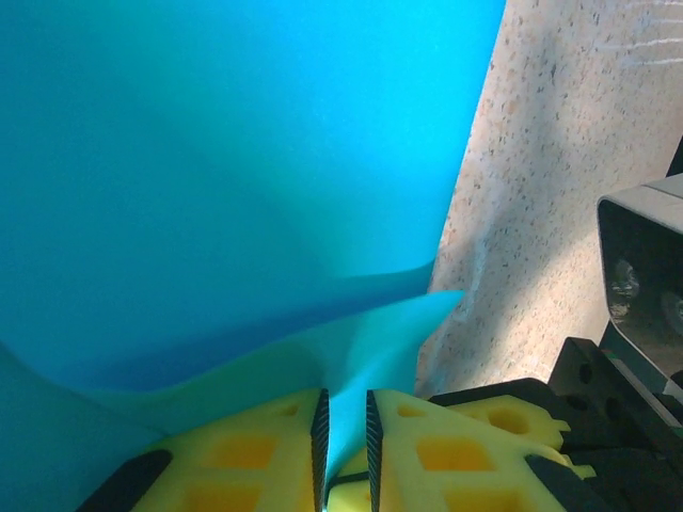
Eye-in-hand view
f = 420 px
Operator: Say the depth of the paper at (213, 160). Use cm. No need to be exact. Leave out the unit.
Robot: 6
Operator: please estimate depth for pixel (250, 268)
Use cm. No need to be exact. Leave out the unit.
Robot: 7
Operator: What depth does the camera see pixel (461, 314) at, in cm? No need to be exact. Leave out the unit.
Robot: 14
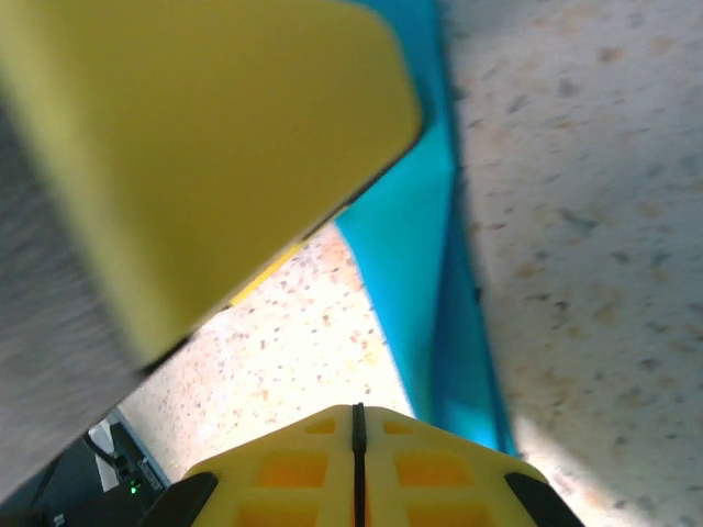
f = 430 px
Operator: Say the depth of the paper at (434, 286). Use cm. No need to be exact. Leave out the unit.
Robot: 10
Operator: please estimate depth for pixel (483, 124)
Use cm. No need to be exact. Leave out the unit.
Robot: 8
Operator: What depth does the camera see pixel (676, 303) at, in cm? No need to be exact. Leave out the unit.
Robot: 7
